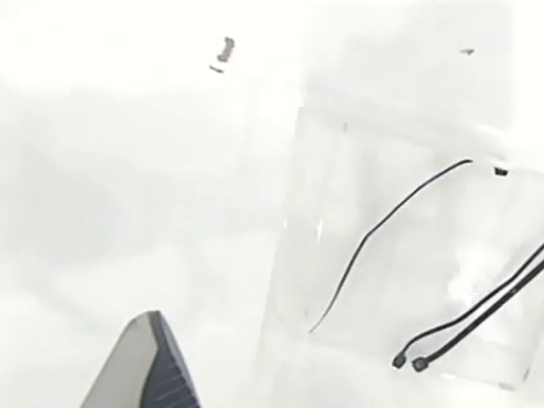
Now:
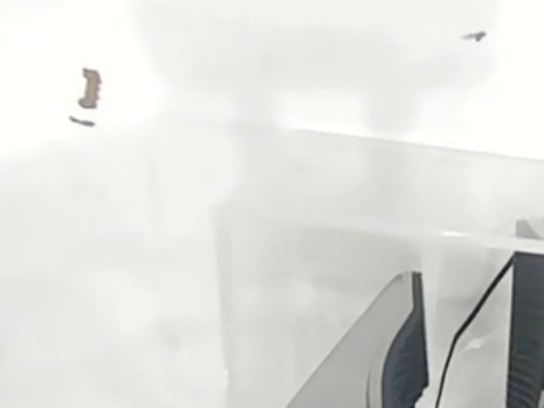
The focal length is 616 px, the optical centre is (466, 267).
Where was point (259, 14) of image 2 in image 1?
[338, 20]
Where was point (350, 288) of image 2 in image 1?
[362, 210]
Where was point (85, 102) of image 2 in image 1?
[221, 57]
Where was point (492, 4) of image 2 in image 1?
[481, 35]
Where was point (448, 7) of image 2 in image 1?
[454, 32]
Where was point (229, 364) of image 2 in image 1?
[269, 255]
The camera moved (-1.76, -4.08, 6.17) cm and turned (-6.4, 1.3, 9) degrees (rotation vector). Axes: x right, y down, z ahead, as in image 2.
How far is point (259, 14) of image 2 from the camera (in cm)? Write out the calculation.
In image 1: (338, 20)
Lens distortion: small
With the camera's turn undone = (338, 20) rotated by (6.4, -1.3, -9) degrees = (271, -39)
Disparity in y = -39 - 14 = -53 px
Pixels from centre = -39 - 267 = -306 px
Depth = (focal length * move down - pixels from centre * move ahead) / disparity = (616 * (-4.08) - (-306) * 6.17) / (-53) = (-2513.28 - (-1888.02)) / (-53) = -625.26 / (-53) = 11.8 cm
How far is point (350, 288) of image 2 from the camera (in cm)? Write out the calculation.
In image 1: (362, 210)
Lens distortion: small
With the camera's turn undone = (362, 210) rotated by (6.4, -1.3, -9) degrees = (333, 158)
Disparity in y = 158 - 288 = -130 px
Pixels from centre = 158 - 267 = -109 px
Depth = (focal length * move down - pixels from centre * move ahead) / disparity = (616 * (-4.08) - (-109) * 6.17) / (-130) = (-2513.28 - (-672.53)) / (-130) = -1840.75 / (-130) = 14.2 cm
